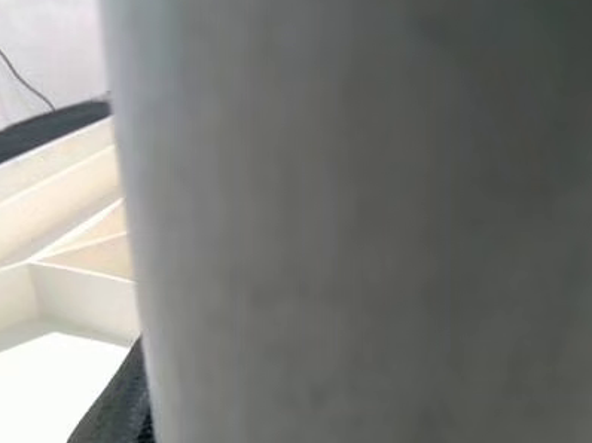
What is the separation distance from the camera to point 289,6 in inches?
1.65

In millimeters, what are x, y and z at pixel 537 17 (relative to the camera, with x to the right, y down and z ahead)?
(16, -13, 40)

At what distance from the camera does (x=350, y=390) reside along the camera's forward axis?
5.1 centimetres

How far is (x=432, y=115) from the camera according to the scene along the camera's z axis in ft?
0.140

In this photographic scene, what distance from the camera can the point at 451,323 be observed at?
48mm

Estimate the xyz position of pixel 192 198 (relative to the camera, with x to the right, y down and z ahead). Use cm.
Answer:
(-0.8, -0.2, 4.9)

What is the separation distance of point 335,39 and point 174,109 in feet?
0.046

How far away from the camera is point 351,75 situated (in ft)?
0.140

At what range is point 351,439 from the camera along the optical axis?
53 mm

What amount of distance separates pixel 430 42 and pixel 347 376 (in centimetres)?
2.7

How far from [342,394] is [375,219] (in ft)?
0.053

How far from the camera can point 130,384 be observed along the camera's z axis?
74 millimetres

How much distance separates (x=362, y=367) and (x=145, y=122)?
2.7 centimetres

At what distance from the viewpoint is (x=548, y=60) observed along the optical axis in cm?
4.1

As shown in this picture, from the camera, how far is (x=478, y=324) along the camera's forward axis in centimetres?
4.8

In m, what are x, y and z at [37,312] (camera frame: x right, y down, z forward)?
(-0.145, 0.052, 0.336)

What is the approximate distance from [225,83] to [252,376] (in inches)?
1.00
